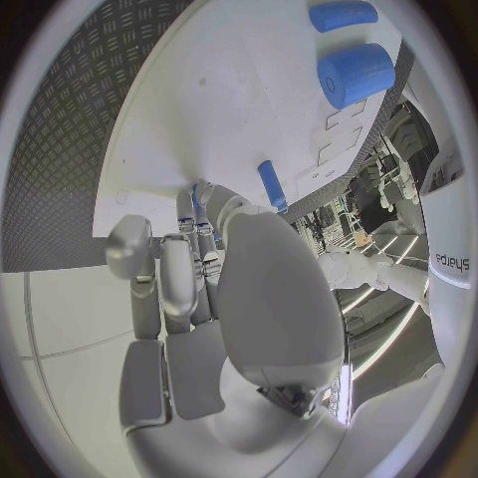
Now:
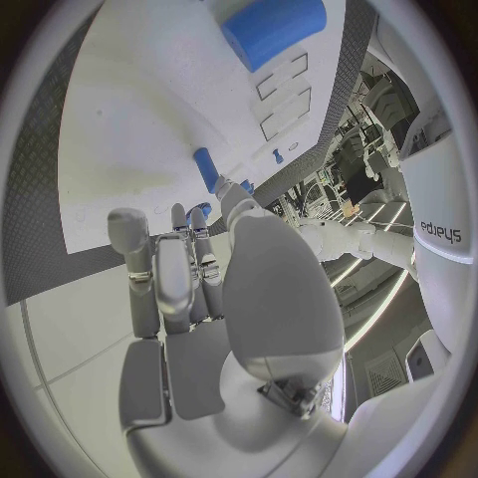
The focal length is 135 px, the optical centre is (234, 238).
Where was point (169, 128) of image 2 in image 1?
[250, 132]
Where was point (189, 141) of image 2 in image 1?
[262, 151]
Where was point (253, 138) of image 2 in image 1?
[304, 161]
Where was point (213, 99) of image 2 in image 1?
[291, 118]
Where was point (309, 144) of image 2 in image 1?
[340, 173]
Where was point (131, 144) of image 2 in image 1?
[211, 134]
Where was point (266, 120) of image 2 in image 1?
[324, 149]
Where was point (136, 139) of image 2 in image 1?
[218, 131]
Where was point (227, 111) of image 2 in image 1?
[296, 131]
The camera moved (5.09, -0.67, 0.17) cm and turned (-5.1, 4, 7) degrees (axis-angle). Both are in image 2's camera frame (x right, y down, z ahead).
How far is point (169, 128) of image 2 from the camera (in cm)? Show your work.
Same point in image 1: (250, 132)
Lens distortion: too large to triangulate
Depth by eye ≈ 9.0 cm
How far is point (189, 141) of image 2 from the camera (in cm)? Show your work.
Same point in image 1: (262, 151)
Lens distortion: too large to triangulate
Depth by eye ≈ 11.4 cm
